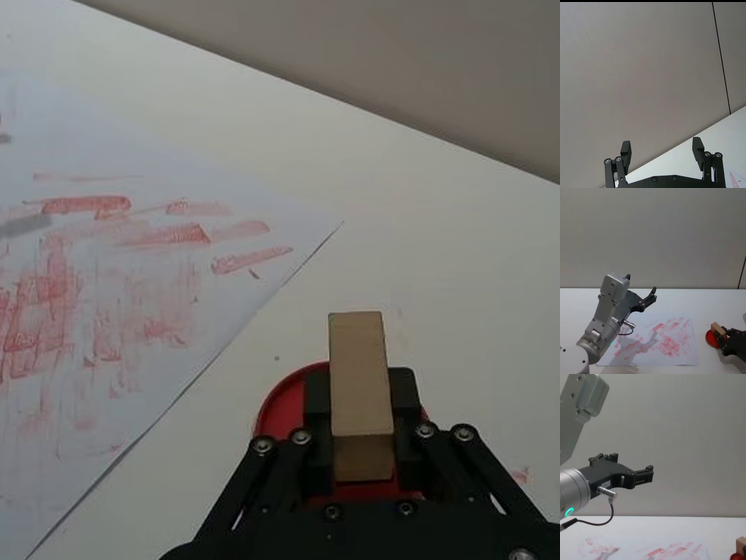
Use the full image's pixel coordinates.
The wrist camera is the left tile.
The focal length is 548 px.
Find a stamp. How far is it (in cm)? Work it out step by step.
Location: (358, 389)
Edge pixels: (357, 312), (363, 483)
Size in the image = sqrt((363 - 357)^2 + (483 - 312)^2) = 171 px
Real size: about 4.9 cm
Depth = focal length * real size / size in the image = 548 * 4.9 / 171 = 15.7 cm
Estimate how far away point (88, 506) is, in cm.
16.9
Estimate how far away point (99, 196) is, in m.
0.28
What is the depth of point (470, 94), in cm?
38.2
